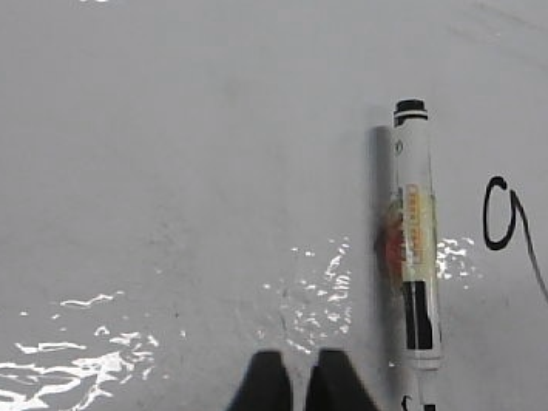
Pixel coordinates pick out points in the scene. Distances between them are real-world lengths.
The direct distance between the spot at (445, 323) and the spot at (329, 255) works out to 7.0 centimetres.
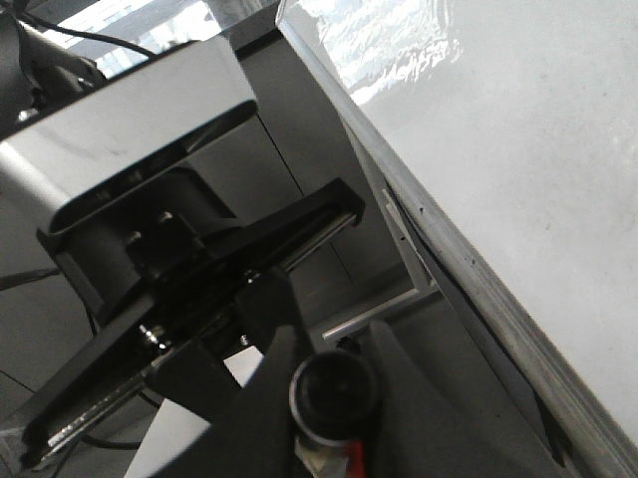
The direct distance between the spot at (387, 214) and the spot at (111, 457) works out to 98.8 centimetres.
